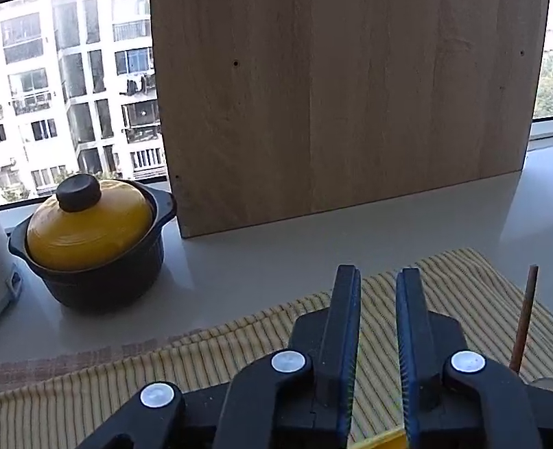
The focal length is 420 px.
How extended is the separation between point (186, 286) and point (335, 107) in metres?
0.267

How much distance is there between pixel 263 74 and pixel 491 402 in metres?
0.427

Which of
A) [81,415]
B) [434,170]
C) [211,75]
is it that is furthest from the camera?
[434,170]

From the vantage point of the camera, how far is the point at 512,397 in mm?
63

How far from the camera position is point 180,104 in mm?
437

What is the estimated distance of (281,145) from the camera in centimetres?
49.1

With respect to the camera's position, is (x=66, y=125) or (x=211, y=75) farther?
(x=66, y=125)

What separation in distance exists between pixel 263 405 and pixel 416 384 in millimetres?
29

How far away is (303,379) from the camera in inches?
3.18

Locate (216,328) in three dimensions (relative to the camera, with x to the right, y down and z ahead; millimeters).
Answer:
(-59, 98, 392)

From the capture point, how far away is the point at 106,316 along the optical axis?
419 millimetres

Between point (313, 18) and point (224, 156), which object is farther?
point (224, 156)

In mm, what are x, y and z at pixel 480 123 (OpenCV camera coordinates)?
(293, -144, 548)

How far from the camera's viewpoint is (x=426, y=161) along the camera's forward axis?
55.7 centimetres

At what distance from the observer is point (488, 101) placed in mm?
531

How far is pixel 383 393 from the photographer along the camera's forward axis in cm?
32.9

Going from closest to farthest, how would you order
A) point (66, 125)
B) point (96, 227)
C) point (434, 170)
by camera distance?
point (96, 227), point (66, 125), point (434, 170)

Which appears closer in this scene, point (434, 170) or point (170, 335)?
point (170, 335)

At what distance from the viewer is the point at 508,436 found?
2.16 inches

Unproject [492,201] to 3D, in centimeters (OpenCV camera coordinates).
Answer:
(31.1, -3.0, 55.6)

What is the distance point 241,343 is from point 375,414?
13.6cm

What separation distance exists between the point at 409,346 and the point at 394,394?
0.279 meters

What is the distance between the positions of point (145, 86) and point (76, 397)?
380mm
